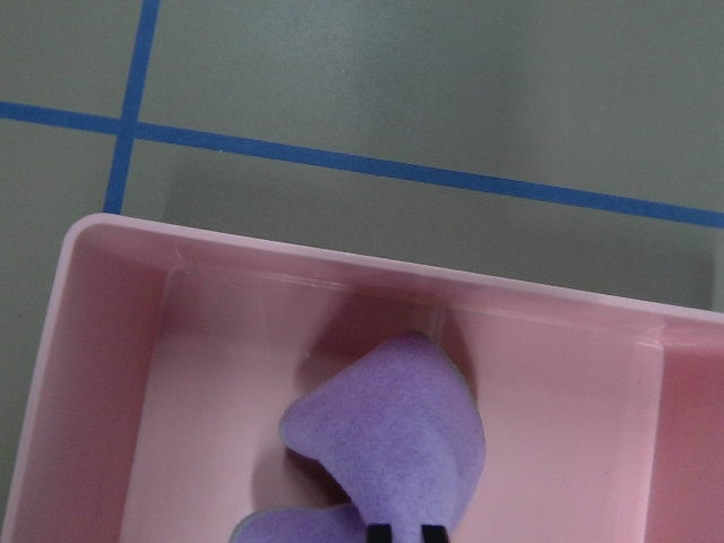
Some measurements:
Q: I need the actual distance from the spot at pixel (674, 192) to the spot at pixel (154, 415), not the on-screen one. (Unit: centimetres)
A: 34.2
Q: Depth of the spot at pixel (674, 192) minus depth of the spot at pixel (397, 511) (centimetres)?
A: 13.3
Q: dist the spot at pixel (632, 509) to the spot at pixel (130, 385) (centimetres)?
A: 29.7
